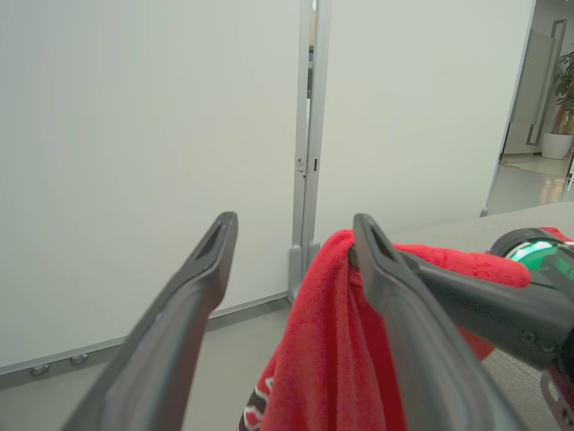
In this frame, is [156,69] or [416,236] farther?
[416,236]

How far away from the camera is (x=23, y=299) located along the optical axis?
599mm

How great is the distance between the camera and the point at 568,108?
382.7 cm

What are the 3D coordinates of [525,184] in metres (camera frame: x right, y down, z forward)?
(2.562, -0.331, 3.063)

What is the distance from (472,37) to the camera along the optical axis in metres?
0.968

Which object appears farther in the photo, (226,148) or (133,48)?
(226,148)

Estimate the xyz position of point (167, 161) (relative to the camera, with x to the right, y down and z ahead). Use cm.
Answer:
(-26.5, -12.2, 64.8)

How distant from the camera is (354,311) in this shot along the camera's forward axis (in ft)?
0.362

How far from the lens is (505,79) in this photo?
112.9cm

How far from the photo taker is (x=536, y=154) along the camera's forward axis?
14.096 feet

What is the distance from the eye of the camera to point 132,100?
578 millimetres

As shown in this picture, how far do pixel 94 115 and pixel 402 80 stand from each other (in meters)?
0.834

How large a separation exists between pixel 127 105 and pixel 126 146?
84 mm

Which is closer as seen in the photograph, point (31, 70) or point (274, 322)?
point (31, 70)

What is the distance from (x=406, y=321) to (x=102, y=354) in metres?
0.936

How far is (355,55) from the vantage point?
784 millimetres

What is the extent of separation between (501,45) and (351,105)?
2.456 ft

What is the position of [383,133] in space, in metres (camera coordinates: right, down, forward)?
(0.307, -0.259, 0.916)

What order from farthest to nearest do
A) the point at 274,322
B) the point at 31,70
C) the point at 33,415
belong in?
the point at 274,322 > the point at 33,415 > the point at 31,70

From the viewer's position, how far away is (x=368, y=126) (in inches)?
34.60

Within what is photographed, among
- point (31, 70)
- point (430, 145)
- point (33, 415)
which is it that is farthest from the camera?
point (430, 145)

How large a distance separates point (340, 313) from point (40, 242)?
27.68 inches

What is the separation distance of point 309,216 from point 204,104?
431 mm
